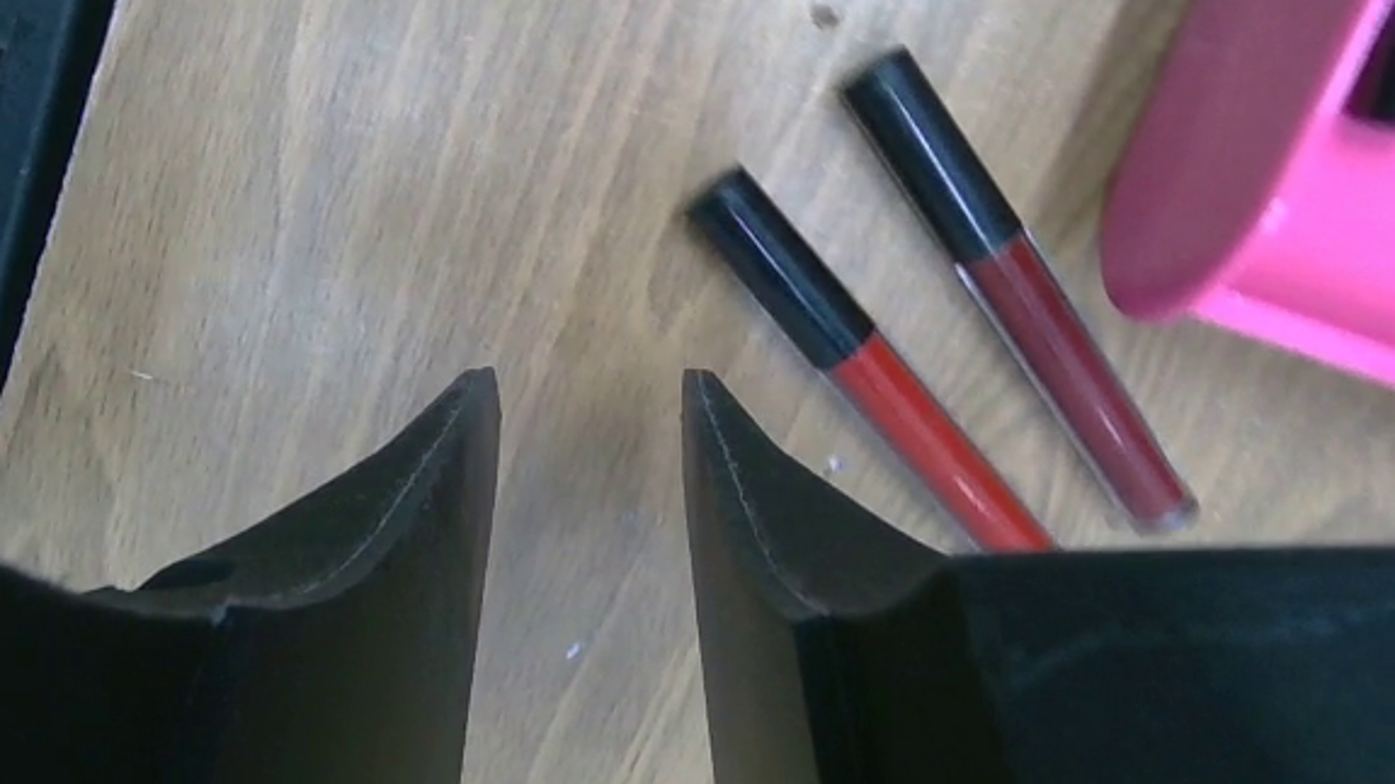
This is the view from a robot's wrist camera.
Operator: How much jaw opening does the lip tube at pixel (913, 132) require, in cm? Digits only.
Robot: 1.3
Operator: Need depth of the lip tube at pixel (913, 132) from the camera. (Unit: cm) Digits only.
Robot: 16.0
